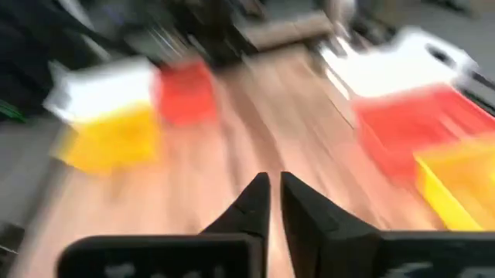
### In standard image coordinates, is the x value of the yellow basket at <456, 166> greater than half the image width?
yes

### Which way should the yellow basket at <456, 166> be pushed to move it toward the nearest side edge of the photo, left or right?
right

